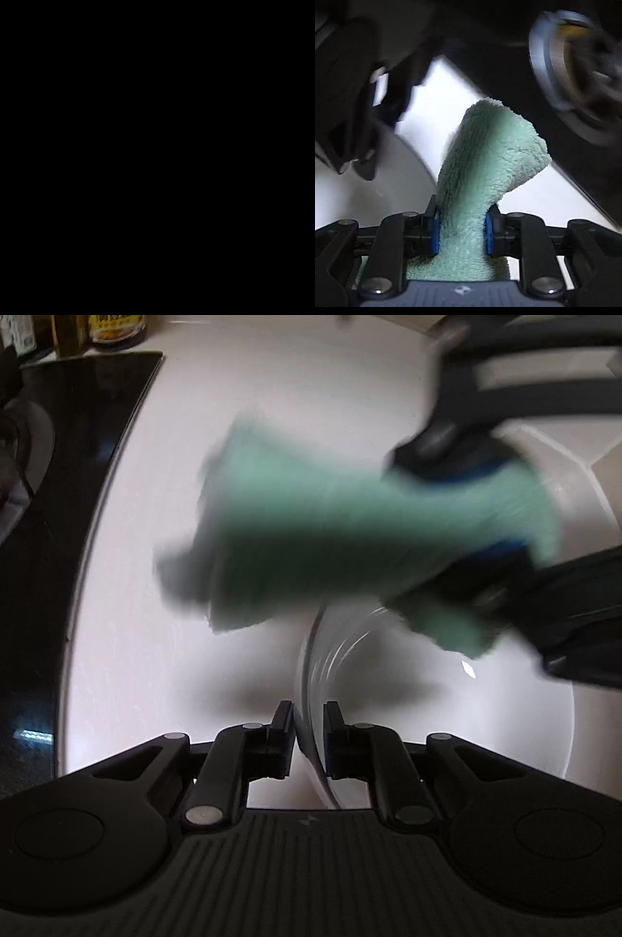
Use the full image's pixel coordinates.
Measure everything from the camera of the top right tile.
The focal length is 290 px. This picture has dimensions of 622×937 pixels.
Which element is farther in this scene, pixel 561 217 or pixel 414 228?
pixel 561 217

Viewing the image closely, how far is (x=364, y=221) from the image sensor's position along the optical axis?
0.248 metres

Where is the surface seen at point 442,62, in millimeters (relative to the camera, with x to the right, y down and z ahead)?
(-30, -101, 310)

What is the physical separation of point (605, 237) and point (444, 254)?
58mm

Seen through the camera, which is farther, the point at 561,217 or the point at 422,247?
the point at 561,217

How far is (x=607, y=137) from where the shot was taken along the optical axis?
1.291ft

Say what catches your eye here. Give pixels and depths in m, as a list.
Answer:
- folded green cloth [490,160]: 0.116 m

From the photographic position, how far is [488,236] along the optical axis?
0.102 meters

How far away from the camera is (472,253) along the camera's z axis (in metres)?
0.104

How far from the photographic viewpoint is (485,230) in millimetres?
107

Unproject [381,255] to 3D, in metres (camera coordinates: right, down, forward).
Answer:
(-0.023, 0.027, 0.071)

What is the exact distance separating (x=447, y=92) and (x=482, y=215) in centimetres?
22.1

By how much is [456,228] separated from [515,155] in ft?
0.125

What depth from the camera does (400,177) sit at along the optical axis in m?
0.241

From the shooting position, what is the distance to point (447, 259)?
10.2cm

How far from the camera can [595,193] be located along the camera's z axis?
0.377 m

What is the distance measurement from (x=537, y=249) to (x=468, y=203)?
0.040 meters

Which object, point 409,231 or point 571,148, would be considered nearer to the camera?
point 409,231
